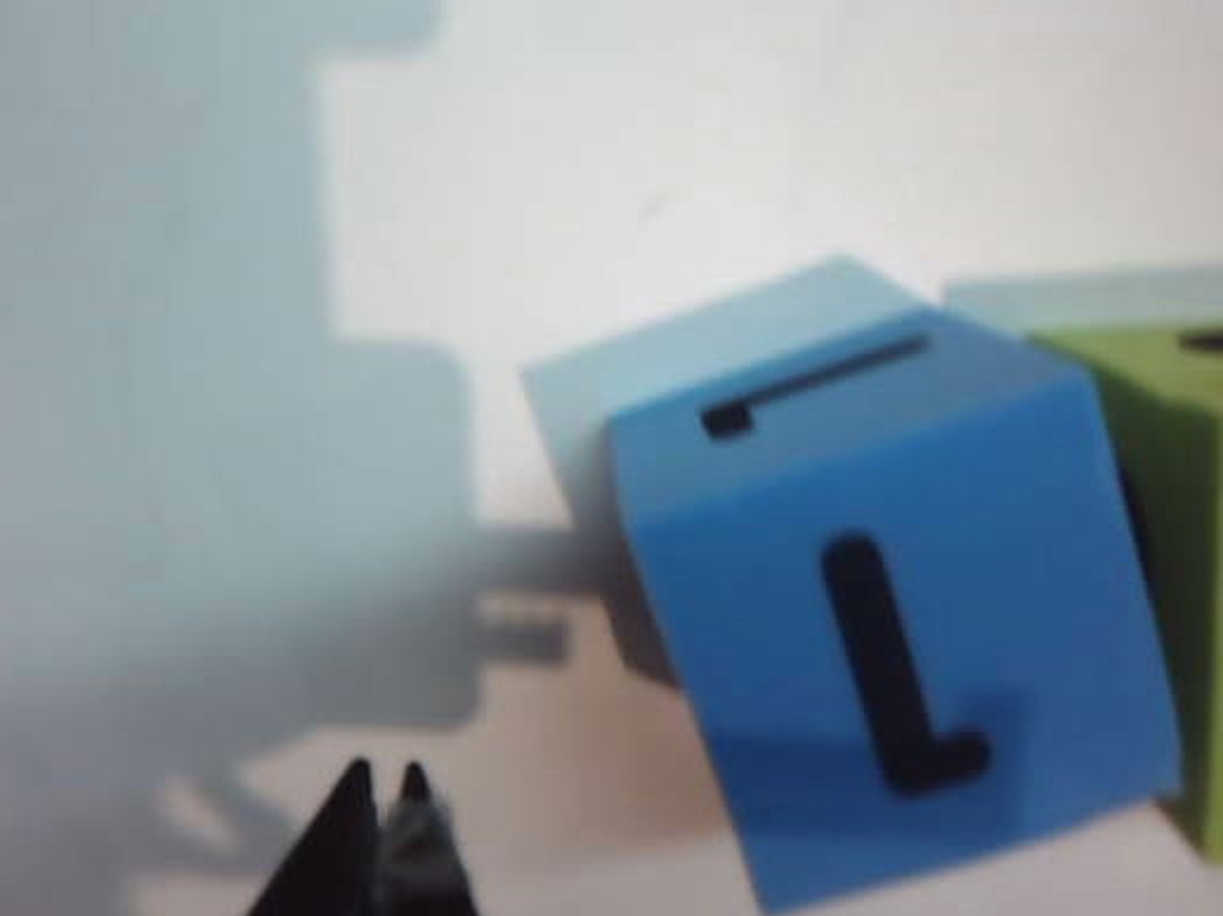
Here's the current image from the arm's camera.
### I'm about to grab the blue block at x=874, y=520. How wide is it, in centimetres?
4.9

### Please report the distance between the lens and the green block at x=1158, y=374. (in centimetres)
13.2

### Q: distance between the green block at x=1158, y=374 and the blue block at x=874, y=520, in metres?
0.047

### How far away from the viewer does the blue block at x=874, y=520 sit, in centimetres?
11.4

